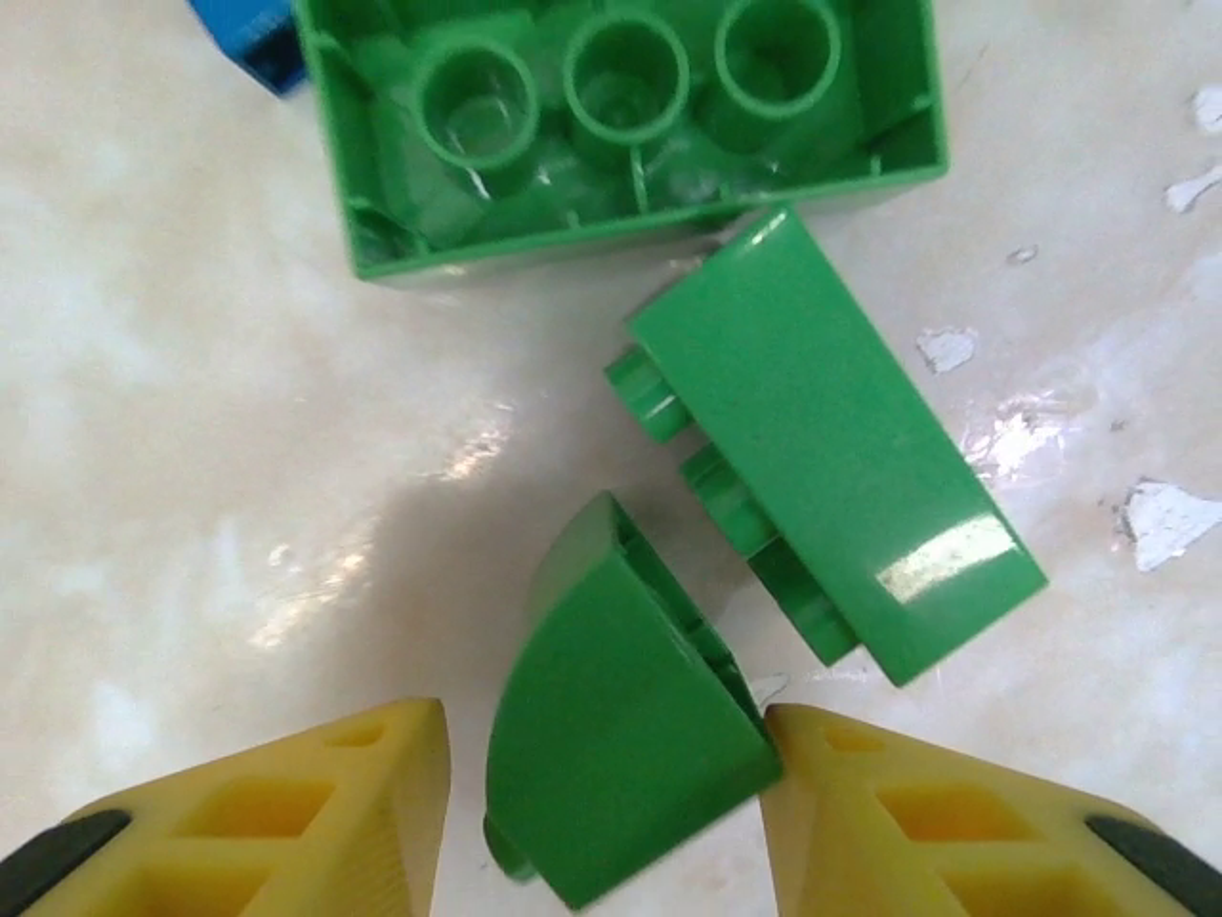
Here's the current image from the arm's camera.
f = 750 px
Depth reading at the long green lego at pixel (829, 476)? Roughly is fine. Reply in plain English. In camera coordinates, the long green lego at pixel (829, 476) has a depth of 0.08 m.
would the long green lego at pixel (829, 476) be more than 0.035 m across no
longest dimension the long green lego at pixel (829, 476)
Roughly is fine. Reply in plain English. Measured end to end, the long green lego at pixel (829, 476) is approximately 0.05 m.
